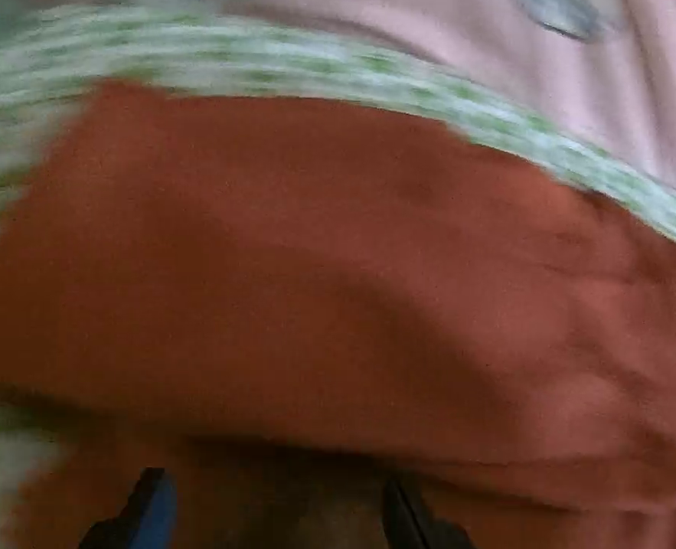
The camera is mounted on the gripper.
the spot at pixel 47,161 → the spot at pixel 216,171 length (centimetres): 9.3
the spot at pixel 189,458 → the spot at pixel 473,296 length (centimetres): 14.5
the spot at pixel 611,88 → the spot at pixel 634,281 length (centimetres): 23.3
